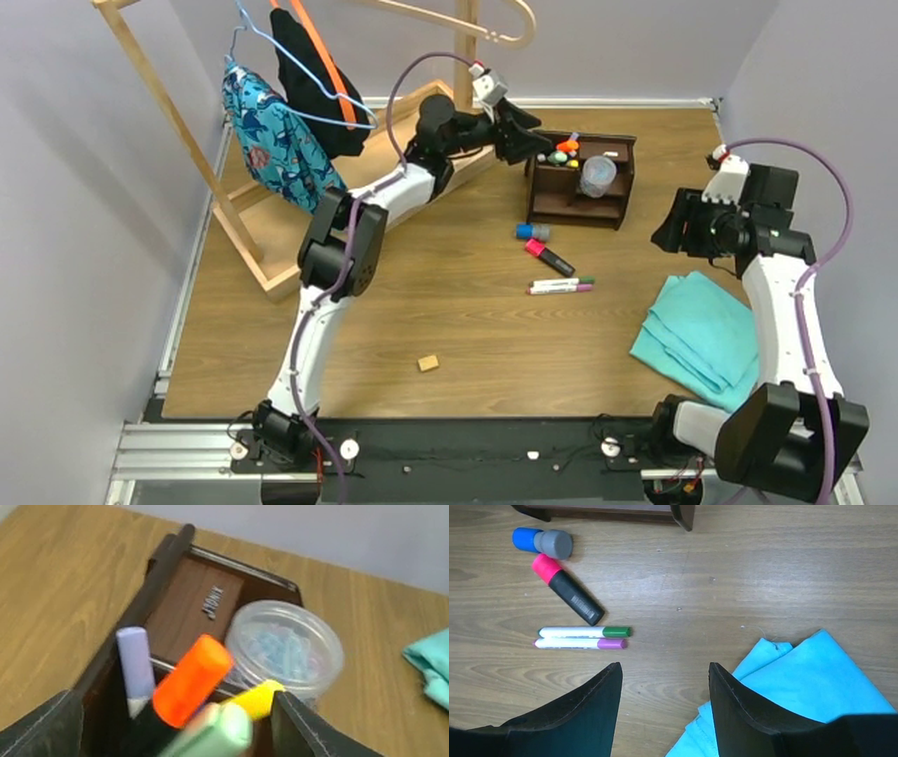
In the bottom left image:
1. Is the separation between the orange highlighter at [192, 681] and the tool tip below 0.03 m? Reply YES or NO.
NO
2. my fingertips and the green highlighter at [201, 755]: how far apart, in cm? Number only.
5.5
